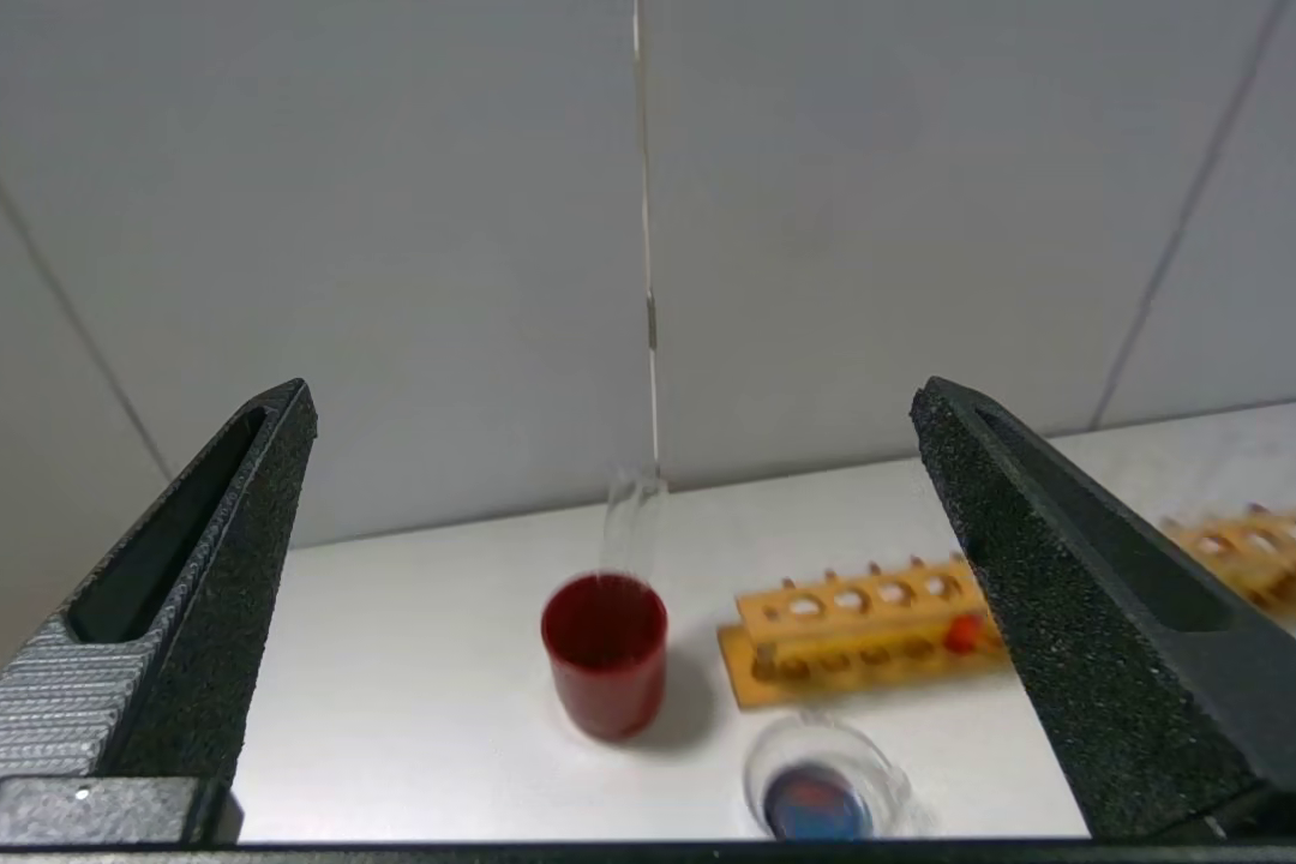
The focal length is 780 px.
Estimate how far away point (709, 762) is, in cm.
51.3
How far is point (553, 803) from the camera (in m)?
0.505
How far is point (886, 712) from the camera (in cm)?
52.0
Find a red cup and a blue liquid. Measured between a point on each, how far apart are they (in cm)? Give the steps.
Red cup: at (605, 613), depth ≈ 54.5 cm
Blue liquid: at (813, 805), depth ≈ 48.1 cm
Offset in the image plane ≈ 16.4 cm
Depth offset = 54.5 - 48.1 = 6.4 cm
Distance = √(offset in the image plane² + depth offset²) = √(16.4² + 6.4²) = 17.6 cm
